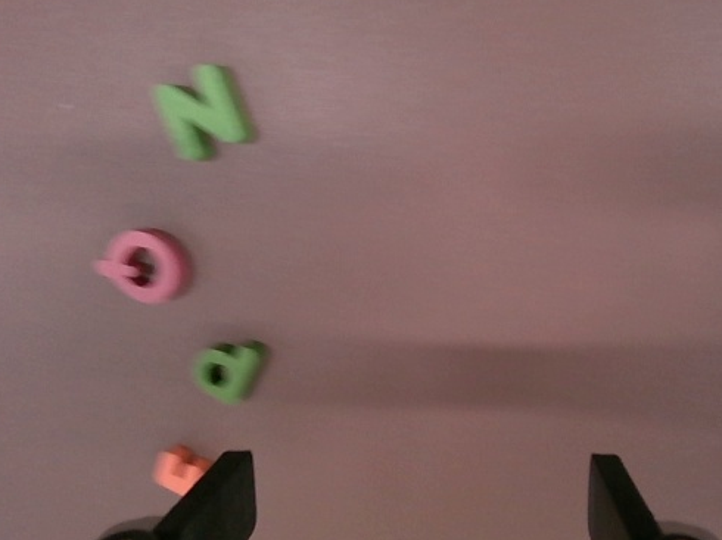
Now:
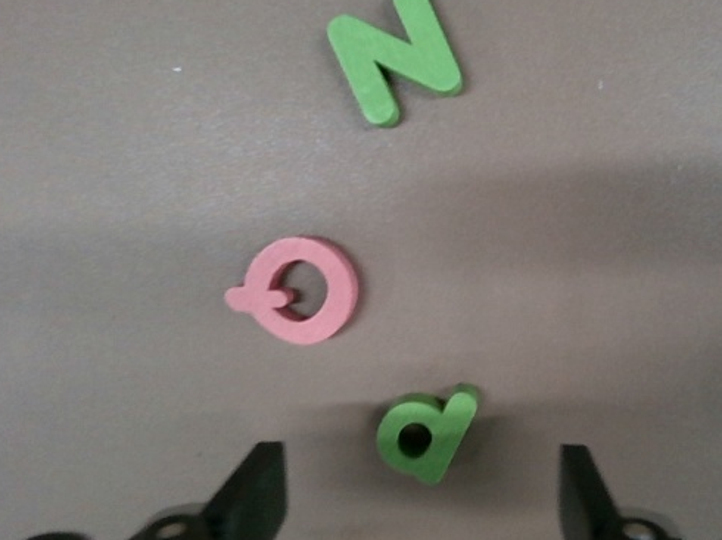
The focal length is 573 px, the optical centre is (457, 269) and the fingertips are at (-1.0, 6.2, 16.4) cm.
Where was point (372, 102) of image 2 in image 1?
[183, 145]
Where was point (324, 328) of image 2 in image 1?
[163, 294]
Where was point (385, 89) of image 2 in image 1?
[194, 136]
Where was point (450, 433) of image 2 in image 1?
[243, 373]
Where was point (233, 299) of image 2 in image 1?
[96, 267]
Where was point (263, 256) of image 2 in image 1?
[115, 242]
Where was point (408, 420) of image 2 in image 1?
[214, 361]
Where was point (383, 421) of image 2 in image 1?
[197, 360]
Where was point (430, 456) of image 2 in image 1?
[229, 386]
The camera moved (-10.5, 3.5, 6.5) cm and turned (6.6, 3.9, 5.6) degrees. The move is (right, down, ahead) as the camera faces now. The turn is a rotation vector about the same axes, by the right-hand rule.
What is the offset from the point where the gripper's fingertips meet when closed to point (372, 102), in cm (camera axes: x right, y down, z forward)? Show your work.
Match in image 1: (183, 145)
Lens distortion: small
Without the rotation = (183, 145) rotated by (-6.6, -3.9, -5.6) degrees = (130, 239)
Disparity in x = 130 - 372 = -242 px
Pixels from centre = 130 - 457 = -327 px
Depth = (focal length * move right - pixels from centre * move ahead) / disparity = (573 * (-10.5) - (-327) * 6.5) / (-242) = (-6016.5 - (-2125.5)) / (-242) = -3891 / (-242) = 16.1 cm
Right of the camera = (x - centre x) * depth / focal length = (372 - 457) * 16.1 / 573 = -2.4 cm
Down from the camera = (y - centre y) * depth / focal length = (102 - 269) * 16.1 / 573 = -4.7 cm
Offset = (right, down, depth) - fingertips = (-2.4, -4.7, 16.1) - (-1.0, 6.2, 16.4) = (-1.4, -10.9, -0.3) cm
Between the fingers? no
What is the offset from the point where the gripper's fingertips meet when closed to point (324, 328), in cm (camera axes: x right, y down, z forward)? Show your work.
Match in image 1: (163, 294)
Lens distortion: small
Without the rotation = (163, 294) rotated by (-6.6, -3.9, -5.6) degrees = (114, 395)
Disparity in x = 114 - 324 = -210 px
Pixels from centre = 114 - 457 = -343 px
Depth = (focal length * move right - pixels from centre * move ahead) / disparity = (573 * (-10.5) - (-343) * 6.5) / (-210) = (-6016.5 - (-2229.5)) / (-210) = -3787 / (-210) = 18.0 cm
Right of the camera = (x - centre x) * depth / focal length = (324 - 457) * 18.0 / 573 = -4.2 cm
Down from the camera = (y - centre y) * depth / focal length = (328 - 269) * 18.0 / 573 = 1.9 cm
Offset = (right, down, depth) - fingertips = (-4.2, 1.9, 18.0) - (-1.0, 6.2, 16.4) = (-3.2, -4.3, 1.6) cm
Between the fingers? no
